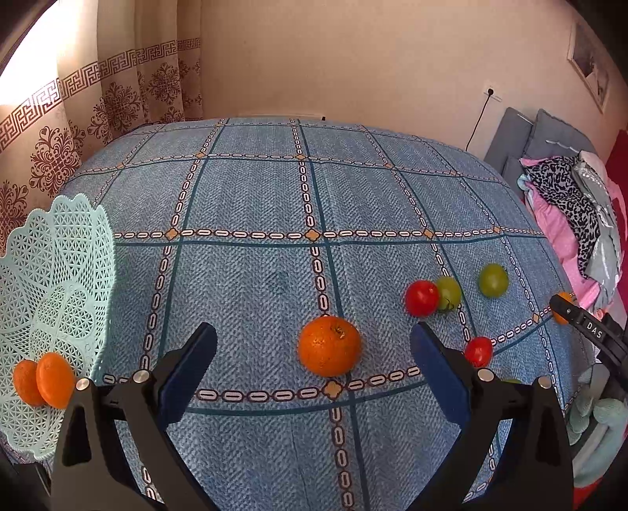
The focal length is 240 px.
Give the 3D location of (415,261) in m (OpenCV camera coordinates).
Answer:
(0.099, 0.003, 0.214)

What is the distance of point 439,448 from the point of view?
115 mm

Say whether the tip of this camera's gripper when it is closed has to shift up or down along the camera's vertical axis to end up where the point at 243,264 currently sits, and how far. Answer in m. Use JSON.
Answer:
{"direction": "up", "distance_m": 0.030}

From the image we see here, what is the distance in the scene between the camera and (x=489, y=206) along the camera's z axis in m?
0.29

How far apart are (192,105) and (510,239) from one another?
46.70 inches

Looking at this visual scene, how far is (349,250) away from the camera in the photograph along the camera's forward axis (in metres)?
0.21

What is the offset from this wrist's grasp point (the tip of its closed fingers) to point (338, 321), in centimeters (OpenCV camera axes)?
(1.7, 0.3, 1.2)

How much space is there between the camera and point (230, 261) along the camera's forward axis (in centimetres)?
18.5

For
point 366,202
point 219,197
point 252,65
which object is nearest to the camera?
point 219,197

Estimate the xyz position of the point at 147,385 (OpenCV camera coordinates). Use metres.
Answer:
(-0.054, 0.042, 0.058)

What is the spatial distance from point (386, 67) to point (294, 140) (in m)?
0.95

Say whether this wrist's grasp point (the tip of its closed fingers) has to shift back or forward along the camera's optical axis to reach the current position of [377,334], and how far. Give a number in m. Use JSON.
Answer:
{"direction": "forward", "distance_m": 0.038}

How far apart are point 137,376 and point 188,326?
92 millimetres

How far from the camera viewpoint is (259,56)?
29.73 inches

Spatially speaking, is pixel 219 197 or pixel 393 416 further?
pixel 219 197

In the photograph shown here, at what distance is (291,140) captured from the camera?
321 mm

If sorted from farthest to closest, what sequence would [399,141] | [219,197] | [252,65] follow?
1. [252,65]
2. [399,141]
3. [219,197]

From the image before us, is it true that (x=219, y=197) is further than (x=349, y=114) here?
No

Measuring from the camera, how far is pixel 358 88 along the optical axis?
0.92 meters

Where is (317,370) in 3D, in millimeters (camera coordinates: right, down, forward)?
(4, 66, 132)

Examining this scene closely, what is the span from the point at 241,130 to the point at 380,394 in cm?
38.1

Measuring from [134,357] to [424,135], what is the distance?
57.91 inches

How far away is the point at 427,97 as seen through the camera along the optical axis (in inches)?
36.94

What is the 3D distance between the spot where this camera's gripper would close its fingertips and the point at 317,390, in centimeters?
5.0

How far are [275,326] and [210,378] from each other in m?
0.06

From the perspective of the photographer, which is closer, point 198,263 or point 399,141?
point 198,263

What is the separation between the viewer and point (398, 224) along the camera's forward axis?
0.788ft
